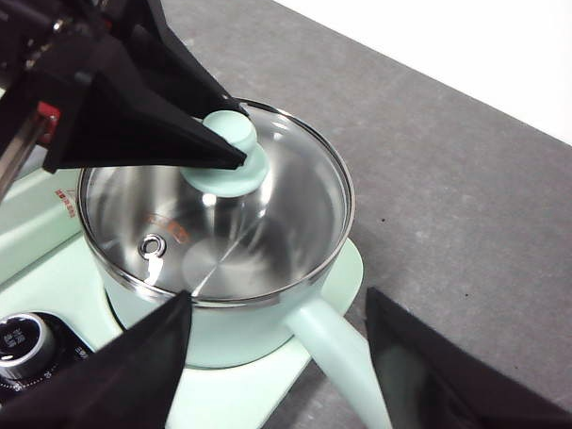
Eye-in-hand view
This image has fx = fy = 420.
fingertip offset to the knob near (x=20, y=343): left by 0.147m / down by 0.090m / forward by 0.092m
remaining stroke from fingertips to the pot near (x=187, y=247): 0.139m
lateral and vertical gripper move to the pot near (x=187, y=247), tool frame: left by 0.058m / down by 0.054m
